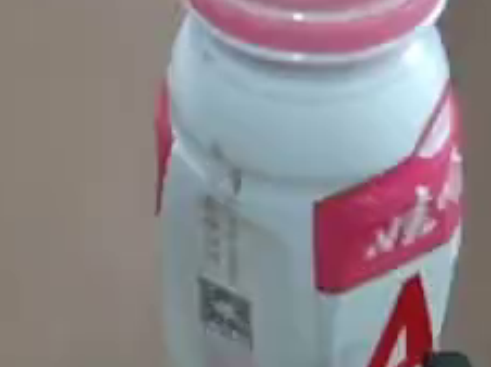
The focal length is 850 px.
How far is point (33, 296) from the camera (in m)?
0.298
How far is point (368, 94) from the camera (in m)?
0.121
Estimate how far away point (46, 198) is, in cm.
32.9
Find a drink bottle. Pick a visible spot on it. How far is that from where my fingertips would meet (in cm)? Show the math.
Where the fingertips would meet: at (182, 363), depth ≈ 15.6 cm
Drink bottle: at (313, 233), depth ≈ 13.1 cm
Forward = object depth − fingertip depth = 13.1 − 15.6 = -2.5 cm
Right of the fingertips ≈ 2.2 cm
Down from the fingertips ≈ -2.8 cm
Distance = √(forward² + right² + down²) = √((-2.5)² + 2.2² + (-2.8)²) = 4.4 cm
